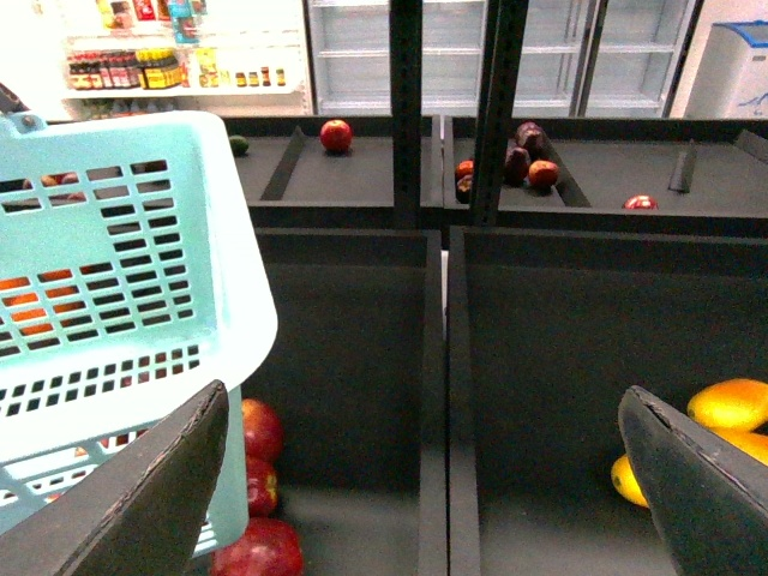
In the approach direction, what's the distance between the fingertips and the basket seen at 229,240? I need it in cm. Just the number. 14
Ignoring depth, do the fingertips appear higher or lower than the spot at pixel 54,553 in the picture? higher
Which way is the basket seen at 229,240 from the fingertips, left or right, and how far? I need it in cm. 8 to the left
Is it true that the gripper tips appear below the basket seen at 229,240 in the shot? yes
